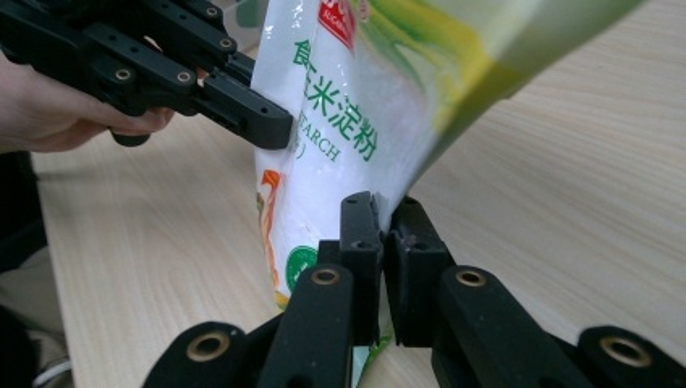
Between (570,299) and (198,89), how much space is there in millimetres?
194

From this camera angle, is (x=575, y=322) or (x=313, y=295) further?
(x=575, y=322)

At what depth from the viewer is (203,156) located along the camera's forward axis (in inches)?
11.75

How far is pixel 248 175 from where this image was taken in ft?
0.884

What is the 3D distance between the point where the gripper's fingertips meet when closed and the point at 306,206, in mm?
30

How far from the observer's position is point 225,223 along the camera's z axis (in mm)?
244

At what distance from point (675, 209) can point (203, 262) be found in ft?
0.872

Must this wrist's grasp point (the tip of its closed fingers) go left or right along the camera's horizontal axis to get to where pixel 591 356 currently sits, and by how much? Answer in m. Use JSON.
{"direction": "right", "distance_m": 0.028}

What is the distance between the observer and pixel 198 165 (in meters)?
0.292

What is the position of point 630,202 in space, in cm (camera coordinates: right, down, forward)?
(15.2, 0.5, 18.4)

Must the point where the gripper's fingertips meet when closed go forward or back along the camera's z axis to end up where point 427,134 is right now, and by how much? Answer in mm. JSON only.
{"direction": "back", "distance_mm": 33}

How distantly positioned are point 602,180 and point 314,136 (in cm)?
17.3

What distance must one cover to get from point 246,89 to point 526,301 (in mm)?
162

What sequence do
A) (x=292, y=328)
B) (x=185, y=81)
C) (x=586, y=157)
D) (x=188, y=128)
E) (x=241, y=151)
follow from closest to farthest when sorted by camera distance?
(x=292, y=328)
(x=185, y=81)
(x=586, y=157)
(x=241, y=151)
(x=188, y=128)

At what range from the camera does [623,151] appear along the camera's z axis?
0.205 m

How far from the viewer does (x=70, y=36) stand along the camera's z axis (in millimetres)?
140

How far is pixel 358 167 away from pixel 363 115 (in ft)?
0.054

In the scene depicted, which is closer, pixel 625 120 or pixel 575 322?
pixel 575 322

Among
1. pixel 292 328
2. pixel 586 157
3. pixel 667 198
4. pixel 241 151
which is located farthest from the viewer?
pixel 241 151

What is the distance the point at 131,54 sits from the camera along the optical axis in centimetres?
14.5

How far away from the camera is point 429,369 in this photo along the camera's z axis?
0.160 metres

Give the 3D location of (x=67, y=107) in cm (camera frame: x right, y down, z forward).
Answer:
(-13.3, -4.2, 16.8)

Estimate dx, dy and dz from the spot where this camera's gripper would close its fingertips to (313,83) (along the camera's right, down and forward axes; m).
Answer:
(-0.019, -0.044, 0.007)

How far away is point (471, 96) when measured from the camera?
0.227 ft

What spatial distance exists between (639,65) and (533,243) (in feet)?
0.557

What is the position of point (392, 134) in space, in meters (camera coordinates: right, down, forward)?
(0.013, -0.015, 0.091)

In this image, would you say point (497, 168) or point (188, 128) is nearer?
point (497, 168)
